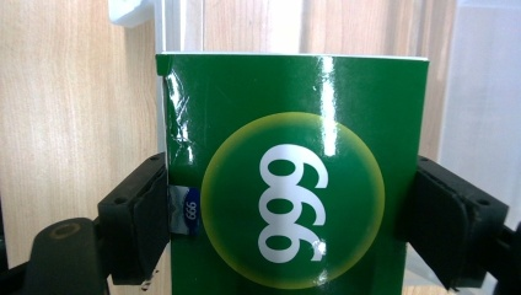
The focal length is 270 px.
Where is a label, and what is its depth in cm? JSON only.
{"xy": [291, 198], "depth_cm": 7.8}
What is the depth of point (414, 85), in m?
0.074
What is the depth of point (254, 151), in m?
0.076
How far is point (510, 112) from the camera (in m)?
0.232
